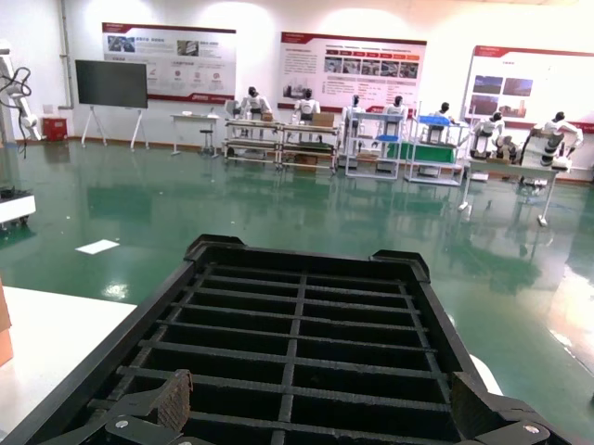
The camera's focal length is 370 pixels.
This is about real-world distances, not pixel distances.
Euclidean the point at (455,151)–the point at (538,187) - 1.51 m
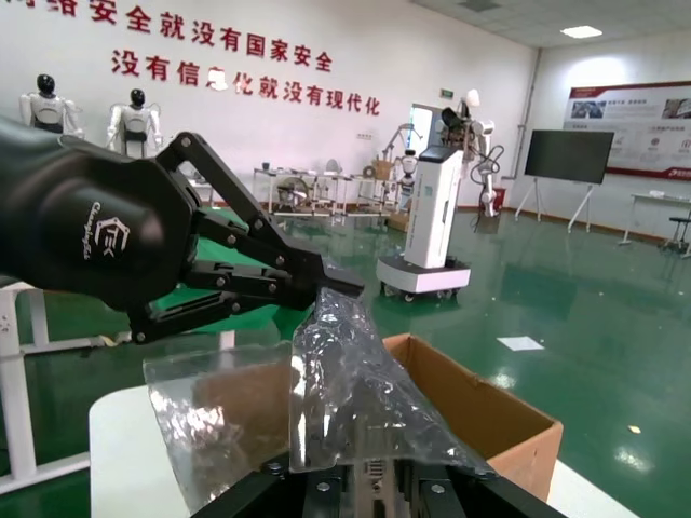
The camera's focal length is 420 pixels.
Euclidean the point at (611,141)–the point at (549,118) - 1.23 m
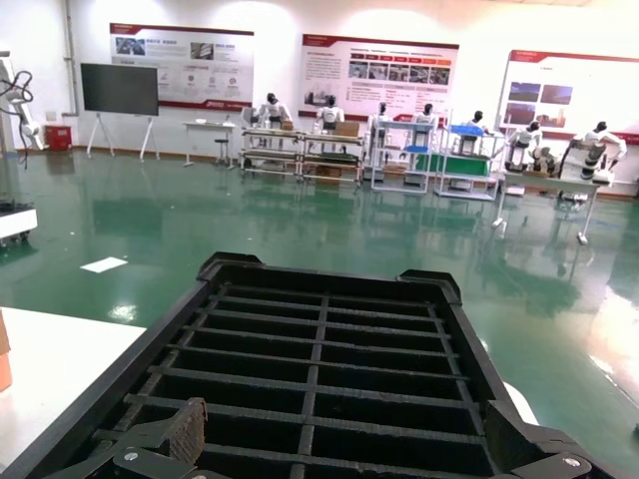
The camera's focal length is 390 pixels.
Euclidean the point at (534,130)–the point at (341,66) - 2.93 m
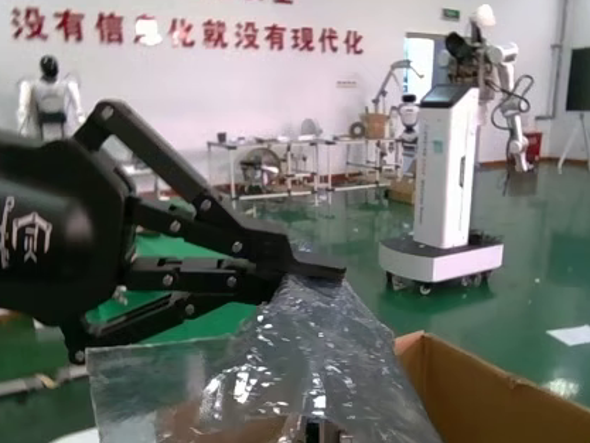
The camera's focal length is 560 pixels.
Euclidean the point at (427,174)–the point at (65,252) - 3.18 m
